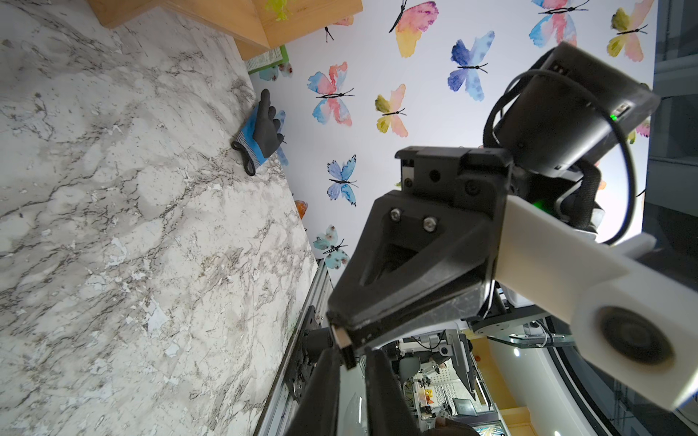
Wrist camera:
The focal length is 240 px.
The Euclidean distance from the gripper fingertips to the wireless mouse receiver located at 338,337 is 1.9 cm.
